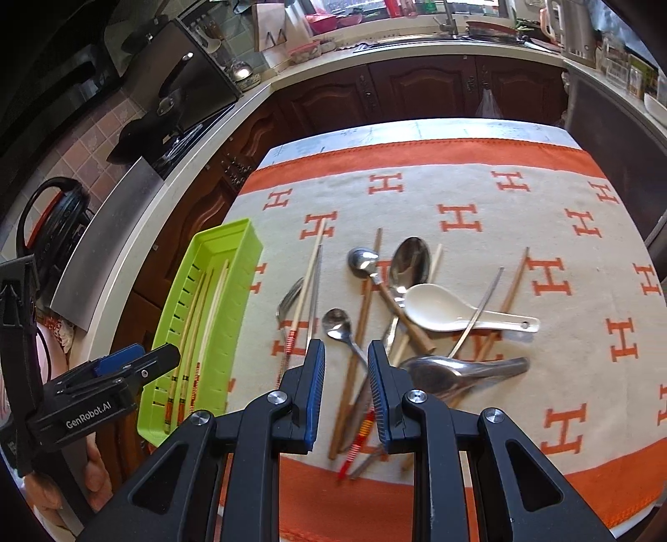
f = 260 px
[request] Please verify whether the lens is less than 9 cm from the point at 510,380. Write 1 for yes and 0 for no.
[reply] 0
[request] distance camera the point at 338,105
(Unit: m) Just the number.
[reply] 0.756
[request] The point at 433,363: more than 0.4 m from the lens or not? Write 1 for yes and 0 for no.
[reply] 0
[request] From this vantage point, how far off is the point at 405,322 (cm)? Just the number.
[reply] 21.1
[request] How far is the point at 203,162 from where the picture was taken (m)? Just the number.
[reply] 0.467
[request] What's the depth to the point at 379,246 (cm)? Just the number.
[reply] 27.9
